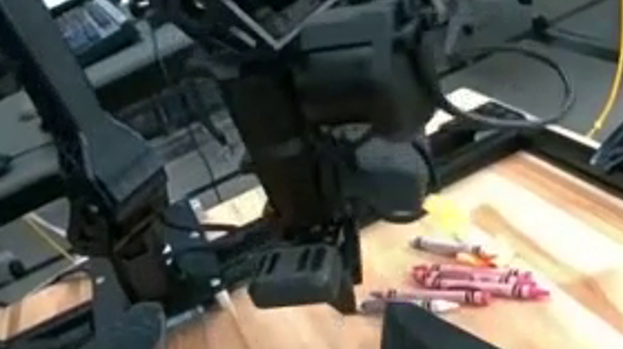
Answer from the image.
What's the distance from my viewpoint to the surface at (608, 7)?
129.2 inches.
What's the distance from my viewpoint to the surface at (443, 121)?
31.0 inches.
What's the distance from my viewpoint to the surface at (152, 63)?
39.0 inches.
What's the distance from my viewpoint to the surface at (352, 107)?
15.8 inches.
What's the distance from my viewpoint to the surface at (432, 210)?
26.2 inches.
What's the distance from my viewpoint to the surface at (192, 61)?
18.1 inches.
